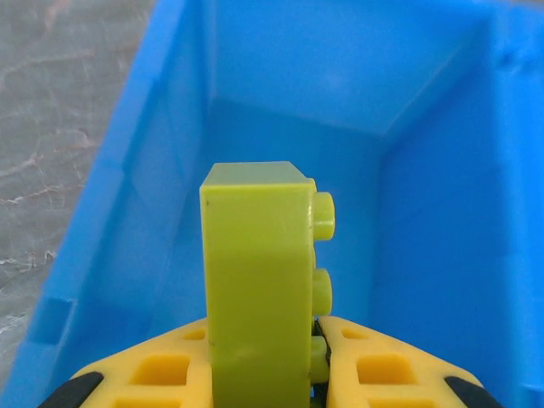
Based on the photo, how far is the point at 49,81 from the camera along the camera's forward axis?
23.8cm

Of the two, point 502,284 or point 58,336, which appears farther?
point 502,284

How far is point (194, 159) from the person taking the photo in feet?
0.748

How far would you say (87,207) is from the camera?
10.6 cm

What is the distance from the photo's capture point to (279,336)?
6.5 centimetres

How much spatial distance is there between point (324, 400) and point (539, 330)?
0.089 metres

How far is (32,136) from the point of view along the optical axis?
0.224m

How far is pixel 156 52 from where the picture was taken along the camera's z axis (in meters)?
0.128

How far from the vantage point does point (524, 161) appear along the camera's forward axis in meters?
0.135

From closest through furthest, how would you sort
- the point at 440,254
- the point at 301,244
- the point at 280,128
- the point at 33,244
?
1. the point at 301,244
2. the point at 440,254
3. the point at 33,244
4. the point at 280,128

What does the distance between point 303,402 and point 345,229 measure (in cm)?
17.1

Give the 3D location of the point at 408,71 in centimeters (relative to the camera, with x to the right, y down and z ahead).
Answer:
(7.7, -7.5, 20.0)

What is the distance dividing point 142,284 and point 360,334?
0.376 feet

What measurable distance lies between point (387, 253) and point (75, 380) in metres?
0.183

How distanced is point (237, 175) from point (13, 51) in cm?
26.3

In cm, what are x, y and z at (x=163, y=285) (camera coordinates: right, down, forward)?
(-6.2, 4.7, 20.3)

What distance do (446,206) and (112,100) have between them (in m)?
0.216

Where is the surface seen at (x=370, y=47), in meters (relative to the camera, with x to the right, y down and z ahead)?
(0.053, -0.084, 0.190)

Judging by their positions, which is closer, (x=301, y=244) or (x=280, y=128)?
(x=301, y=244)

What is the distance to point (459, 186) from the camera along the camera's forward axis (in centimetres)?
15.8

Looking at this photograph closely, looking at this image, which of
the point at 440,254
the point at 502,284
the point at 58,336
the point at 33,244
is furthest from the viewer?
the point at 33,244

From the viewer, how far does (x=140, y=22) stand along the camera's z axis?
0.871ft

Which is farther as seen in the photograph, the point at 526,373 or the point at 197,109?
the point at 197,109
